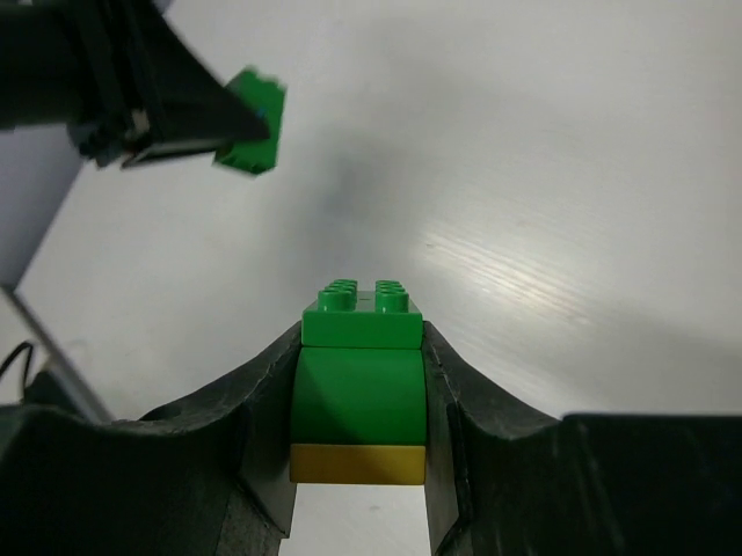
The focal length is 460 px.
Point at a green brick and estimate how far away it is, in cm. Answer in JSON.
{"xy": [356, 396], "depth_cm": 10.9}
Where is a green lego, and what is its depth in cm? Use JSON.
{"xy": [263, 95], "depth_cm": 29.6}
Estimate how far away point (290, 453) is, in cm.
10.7
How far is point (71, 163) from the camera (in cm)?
60.9
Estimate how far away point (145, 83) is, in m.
0.222
